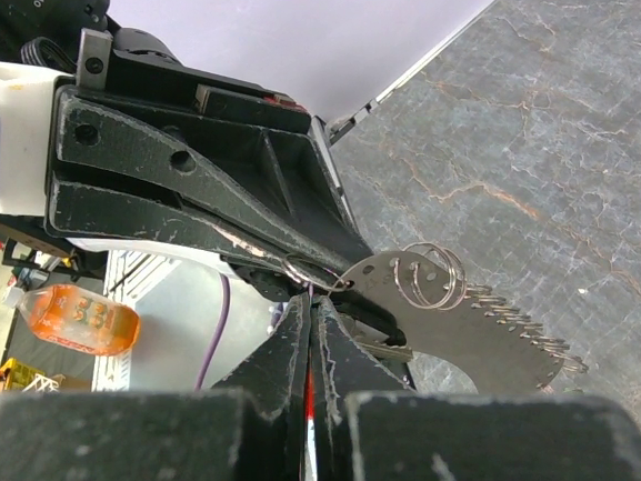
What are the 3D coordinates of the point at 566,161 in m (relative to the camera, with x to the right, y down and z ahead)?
(0.218, -0.070, 0.428)

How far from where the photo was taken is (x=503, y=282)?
41.6 cm

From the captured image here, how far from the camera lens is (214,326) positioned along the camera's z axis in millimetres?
673

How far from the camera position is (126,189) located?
6.94 inches

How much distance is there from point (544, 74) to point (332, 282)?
0.426m

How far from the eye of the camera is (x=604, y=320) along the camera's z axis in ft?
1.151

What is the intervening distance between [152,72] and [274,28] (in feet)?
1.637

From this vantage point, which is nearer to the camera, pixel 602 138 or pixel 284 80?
pixel 602 138

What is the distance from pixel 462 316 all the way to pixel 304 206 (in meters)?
0.072

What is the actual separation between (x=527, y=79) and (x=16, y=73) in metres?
0.471

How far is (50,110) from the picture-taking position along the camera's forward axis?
6.92 inches

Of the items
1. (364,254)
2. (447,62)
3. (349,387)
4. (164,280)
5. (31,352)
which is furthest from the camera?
(31,352)

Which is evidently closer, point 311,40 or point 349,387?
point 349,387

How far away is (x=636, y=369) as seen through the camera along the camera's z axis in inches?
12.77

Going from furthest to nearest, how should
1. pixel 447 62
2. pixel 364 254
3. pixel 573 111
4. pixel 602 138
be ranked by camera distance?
pixel 447 62
pixel 573 111
pixel 602 138
pixel 364 254

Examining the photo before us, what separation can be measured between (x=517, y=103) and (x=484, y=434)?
1.710 ft

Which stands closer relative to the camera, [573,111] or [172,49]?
[573,111]

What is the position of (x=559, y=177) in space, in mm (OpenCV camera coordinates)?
(211, -56, 425)

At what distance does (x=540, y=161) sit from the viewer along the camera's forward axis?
0.445 m

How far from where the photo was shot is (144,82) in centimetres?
18.4

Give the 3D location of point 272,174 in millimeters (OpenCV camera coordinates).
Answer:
(-19, -26, 191)

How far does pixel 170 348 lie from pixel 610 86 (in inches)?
25.34

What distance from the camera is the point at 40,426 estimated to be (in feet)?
0.105
